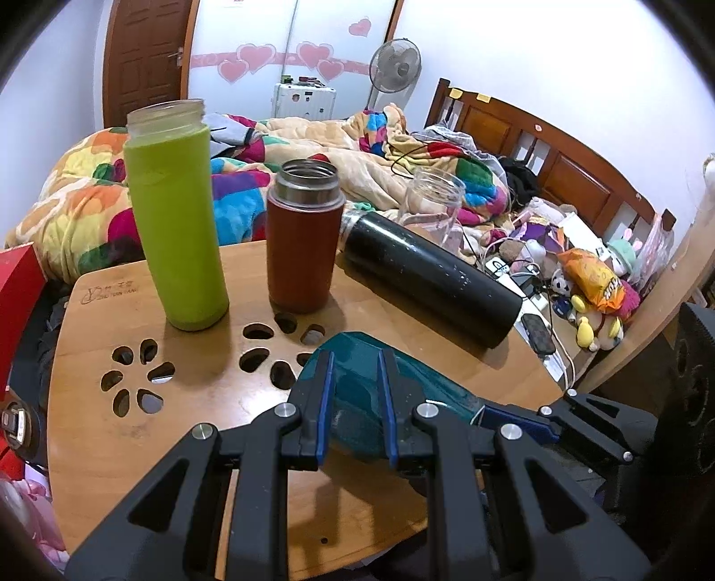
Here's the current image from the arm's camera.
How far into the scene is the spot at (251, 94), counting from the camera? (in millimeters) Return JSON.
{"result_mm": 1538}
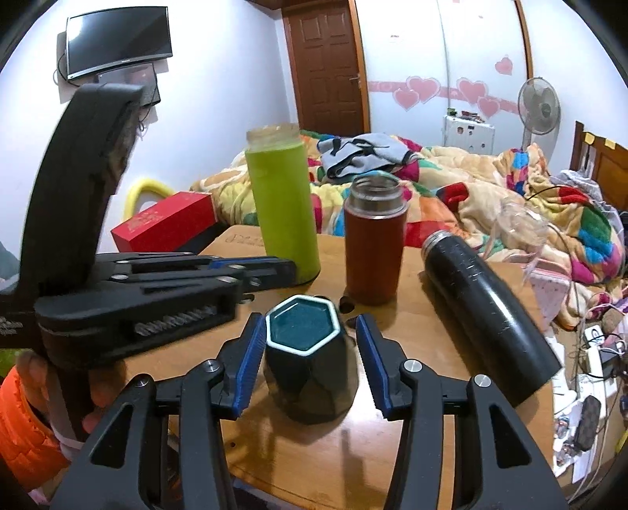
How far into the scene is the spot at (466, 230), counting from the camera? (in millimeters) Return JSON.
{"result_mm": 498}
